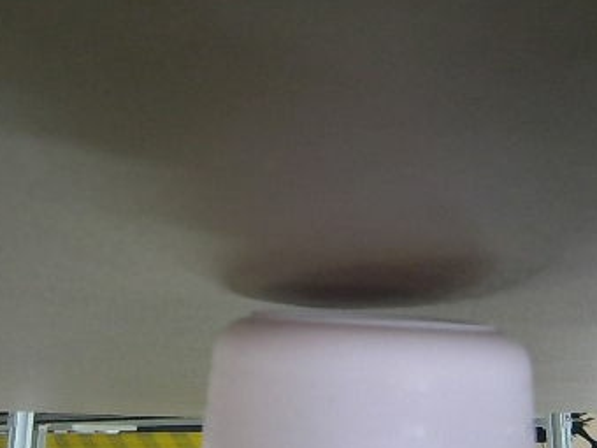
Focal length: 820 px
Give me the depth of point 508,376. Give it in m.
approx. 0.126 m
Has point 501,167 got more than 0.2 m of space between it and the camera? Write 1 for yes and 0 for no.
0
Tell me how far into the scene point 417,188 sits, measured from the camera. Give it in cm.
approx. 9.1 cm
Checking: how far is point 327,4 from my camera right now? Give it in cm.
approx. 5.2 cm
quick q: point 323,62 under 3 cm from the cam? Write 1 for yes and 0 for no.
0
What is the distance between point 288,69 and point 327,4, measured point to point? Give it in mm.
approx. 10 mm
